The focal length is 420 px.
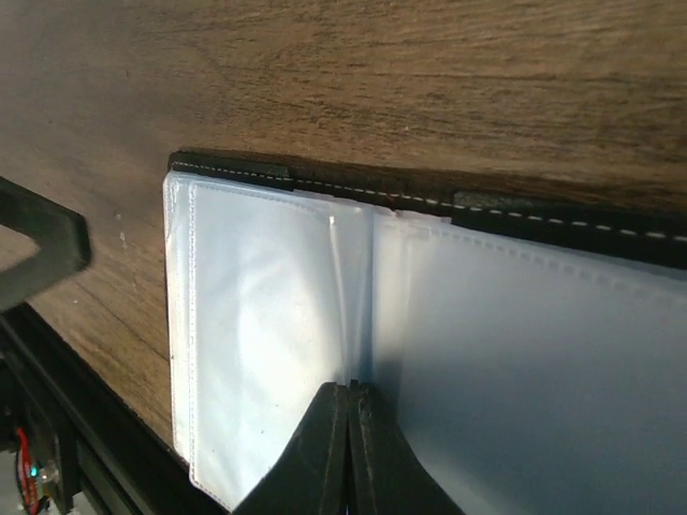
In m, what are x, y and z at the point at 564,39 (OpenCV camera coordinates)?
(0.034, -0.033, 0.062)

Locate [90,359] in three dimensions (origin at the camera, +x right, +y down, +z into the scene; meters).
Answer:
(-0.134, 0.055, 0.221)

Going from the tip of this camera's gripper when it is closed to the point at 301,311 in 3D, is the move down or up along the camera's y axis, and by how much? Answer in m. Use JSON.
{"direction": "up", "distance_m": 0.021}

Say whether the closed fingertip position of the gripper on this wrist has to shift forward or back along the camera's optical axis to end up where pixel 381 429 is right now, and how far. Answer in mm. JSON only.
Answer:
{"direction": "back", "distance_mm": 26}

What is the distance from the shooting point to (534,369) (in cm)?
7.2

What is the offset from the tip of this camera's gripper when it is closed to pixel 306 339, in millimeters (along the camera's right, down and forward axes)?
(-10, -14, 7)

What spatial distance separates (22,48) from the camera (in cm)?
21.4

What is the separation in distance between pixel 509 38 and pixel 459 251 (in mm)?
36

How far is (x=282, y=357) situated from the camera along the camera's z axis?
109 mm

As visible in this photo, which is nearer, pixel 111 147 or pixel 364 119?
pixel 364 119

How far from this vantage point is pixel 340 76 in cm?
8.9

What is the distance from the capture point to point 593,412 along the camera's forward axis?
0.219 feet

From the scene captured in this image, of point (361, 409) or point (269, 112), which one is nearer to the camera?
point (361, 409)

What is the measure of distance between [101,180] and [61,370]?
6.69 inches

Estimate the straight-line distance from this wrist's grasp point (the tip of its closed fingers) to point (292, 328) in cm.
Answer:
2.4

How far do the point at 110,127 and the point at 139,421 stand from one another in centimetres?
13.5

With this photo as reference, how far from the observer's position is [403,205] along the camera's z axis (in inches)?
3.32

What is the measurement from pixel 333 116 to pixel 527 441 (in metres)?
0.07

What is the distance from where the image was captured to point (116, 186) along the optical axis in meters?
0.17

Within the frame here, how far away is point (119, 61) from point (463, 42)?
0.13 meters

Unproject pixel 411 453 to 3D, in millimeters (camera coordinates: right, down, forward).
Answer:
(10, 29, 61)

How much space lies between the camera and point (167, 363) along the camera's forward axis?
0.535 feet

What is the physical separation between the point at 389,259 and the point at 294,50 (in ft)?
0.17

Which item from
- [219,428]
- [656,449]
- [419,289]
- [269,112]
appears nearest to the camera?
[656,449]

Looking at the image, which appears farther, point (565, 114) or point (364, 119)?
point (364, 119)

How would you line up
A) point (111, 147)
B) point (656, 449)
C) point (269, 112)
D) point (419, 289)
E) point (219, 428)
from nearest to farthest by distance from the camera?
point (656, 449) → point (419, 289) → point (269, 112) → point (219, 428) → point (111, 147)

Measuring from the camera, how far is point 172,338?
0.488 ft
